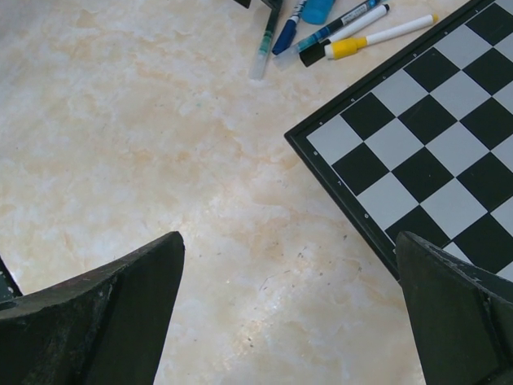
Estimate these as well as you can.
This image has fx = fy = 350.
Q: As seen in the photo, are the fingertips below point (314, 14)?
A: Yes.
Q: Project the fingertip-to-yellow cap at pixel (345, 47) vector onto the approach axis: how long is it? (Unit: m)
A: Close to 0.255m.
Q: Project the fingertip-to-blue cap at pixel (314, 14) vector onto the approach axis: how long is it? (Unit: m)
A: Close to 0.299m.
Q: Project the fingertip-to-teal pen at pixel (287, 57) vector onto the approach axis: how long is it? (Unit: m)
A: Close to 0.267m.
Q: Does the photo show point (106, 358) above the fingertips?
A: No.
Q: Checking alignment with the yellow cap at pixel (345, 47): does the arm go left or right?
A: Right!
